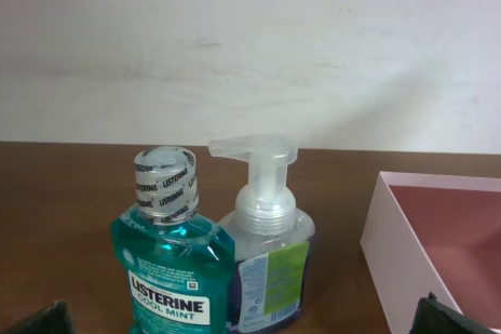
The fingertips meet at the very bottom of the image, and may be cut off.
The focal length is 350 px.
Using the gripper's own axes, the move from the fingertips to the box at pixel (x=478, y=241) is 10.2 inches right, 5.7 inches down and 10.0 inches forward.
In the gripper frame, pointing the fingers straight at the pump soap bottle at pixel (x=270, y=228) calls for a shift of 0.7 inches right and 1.9 inches down.
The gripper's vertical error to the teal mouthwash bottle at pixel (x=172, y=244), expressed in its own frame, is 1.3 inches down.
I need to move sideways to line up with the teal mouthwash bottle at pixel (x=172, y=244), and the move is 1.5 inches left.
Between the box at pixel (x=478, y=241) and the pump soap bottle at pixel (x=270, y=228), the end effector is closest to the pump soap bottle.
